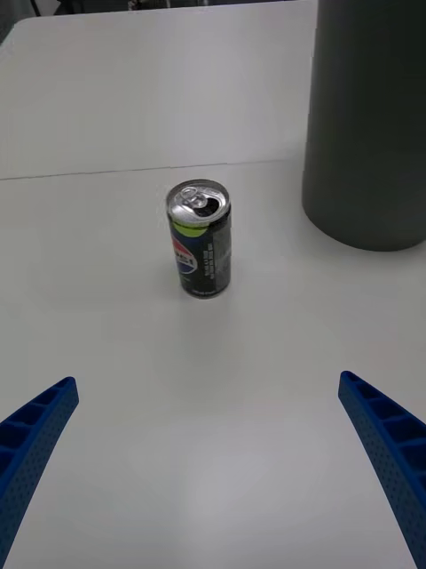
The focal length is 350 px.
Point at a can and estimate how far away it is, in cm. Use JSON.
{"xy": [200, 220], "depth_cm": 26.7}
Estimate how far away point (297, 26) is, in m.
0.73
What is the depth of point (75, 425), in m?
0.28
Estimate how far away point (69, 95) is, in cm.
60.1
